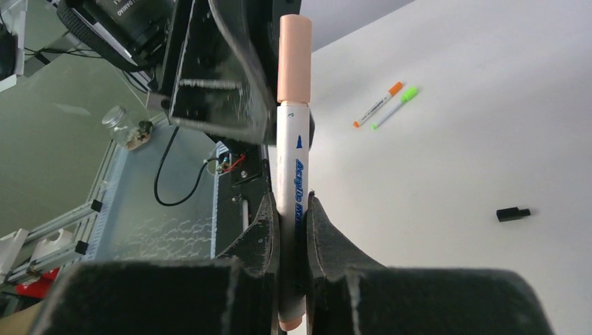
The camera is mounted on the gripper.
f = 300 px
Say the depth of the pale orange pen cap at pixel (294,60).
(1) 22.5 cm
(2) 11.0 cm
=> (2)
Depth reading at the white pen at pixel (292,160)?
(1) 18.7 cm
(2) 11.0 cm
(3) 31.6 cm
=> (2)
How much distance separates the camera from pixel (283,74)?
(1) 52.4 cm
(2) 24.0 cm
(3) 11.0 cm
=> (3)
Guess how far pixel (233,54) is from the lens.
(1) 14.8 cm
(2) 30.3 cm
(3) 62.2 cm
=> (1)
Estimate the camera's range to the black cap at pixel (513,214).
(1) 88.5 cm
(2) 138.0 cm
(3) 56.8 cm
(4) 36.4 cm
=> (4)
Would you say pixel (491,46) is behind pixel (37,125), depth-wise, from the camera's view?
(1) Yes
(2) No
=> (2)
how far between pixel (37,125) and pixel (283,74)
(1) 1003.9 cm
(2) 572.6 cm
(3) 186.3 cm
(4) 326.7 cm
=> (3)
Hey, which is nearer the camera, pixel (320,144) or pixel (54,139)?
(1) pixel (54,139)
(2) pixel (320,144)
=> (2)
